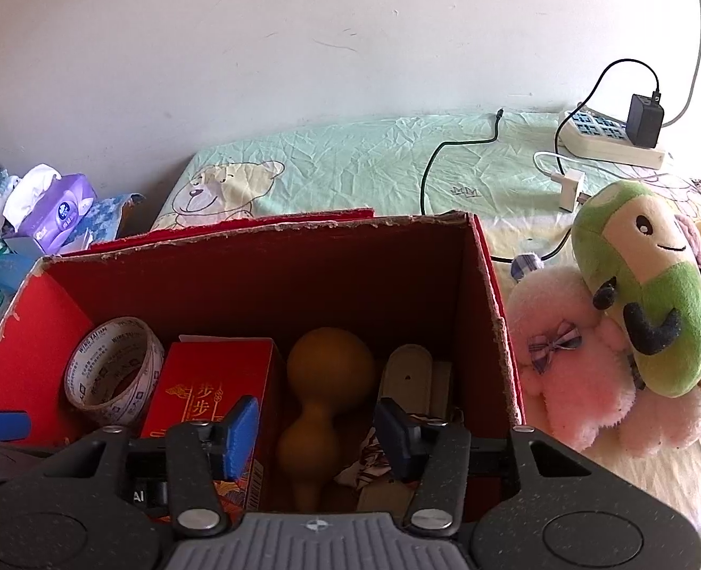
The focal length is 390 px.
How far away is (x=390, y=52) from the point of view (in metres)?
0.51

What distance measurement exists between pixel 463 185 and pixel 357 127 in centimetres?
21.3

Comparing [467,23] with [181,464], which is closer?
[181,464]

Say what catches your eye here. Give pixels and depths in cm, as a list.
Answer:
- yellow gourd (321, 403): 23.3 cm

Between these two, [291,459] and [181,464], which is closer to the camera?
[181,464]

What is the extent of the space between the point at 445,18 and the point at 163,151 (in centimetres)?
49.9

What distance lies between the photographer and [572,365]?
0.21 m

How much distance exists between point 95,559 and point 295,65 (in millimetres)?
603

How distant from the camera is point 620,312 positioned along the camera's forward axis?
184 mm

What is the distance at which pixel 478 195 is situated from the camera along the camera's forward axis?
1.377ft

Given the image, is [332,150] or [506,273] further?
[332,150]

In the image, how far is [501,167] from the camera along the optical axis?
1.492 feet

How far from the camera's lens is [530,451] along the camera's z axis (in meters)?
0.08

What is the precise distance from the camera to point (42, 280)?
0.733 feet

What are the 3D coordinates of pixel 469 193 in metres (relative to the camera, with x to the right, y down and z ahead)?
(0.133, -0.102, 0.424)

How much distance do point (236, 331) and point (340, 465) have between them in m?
0.12

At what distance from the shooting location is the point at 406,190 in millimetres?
439

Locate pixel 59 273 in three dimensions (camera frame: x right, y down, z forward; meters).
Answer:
(-0.207, -0.011, 0.230)
